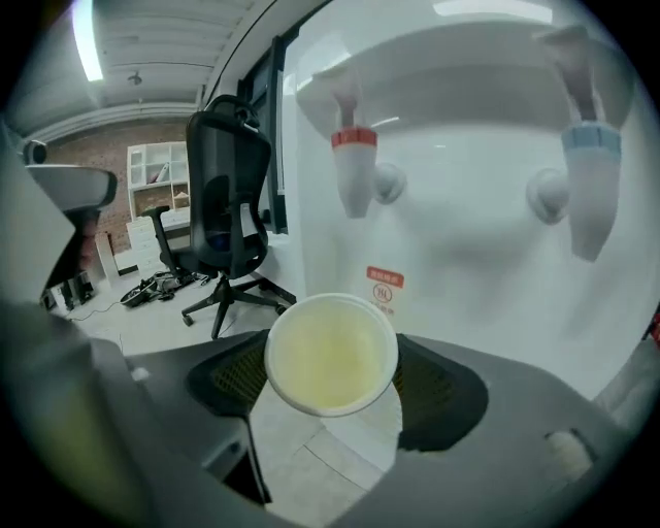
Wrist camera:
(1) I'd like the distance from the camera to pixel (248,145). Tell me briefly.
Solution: About 565 mm from the camera.
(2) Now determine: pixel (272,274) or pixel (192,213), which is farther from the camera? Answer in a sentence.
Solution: Pixel (272,274), it's more distant.
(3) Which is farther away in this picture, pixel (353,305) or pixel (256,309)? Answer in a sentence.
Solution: Pixel (256,309) is further away.
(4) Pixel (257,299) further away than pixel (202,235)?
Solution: yes
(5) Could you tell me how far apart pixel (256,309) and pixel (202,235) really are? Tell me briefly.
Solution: Looks like 531 mm.
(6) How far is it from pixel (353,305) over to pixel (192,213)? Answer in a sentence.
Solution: It's about 694 mm.
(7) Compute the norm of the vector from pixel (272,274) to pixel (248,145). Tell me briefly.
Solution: Around 806 mm, point to point.
